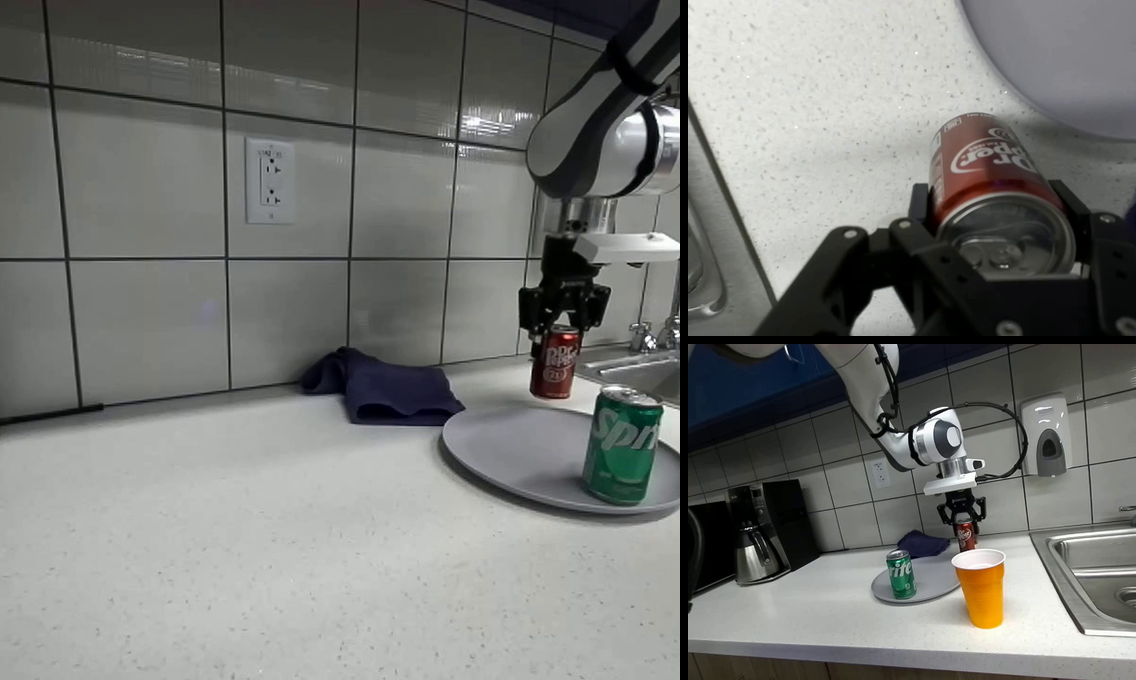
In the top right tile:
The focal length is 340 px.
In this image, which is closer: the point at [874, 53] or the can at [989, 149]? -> The nearer one is the can at [989, 149].
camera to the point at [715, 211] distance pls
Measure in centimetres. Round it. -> Close to 27 centimetres.
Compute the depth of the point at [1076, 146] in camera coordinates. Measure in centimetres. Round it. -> Maybe 24 centimetres.
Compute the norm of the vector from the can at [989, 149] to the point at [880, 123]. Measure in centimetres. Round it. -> It comes to 10 centimetres.
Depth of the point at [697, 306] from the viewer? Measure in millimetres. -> About 317 millimetres.
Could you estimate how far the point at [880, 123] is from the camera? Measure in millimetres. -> It's 236 millimetres away.
